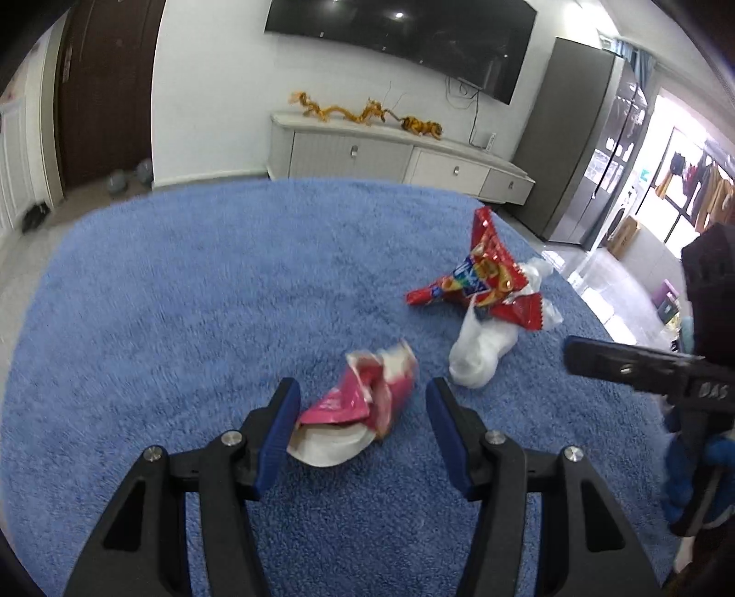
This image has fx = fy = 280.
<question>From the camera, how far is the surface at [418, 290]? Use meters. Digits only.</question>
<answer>0.196</answer>
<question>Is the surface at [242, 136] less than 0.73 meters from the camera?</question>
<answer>No.</answer>
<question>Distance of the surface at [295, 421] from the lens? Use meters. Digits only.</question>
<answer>0.105</answer>
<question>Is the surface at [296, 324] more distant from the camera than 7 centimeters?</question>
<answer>Yes.</answer>
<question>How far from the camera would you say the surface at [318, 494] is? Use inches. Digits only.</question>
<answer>4.1</answer>
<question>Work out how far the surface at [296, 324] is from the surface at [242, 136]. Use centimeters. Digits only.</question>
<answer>133.0</answer>
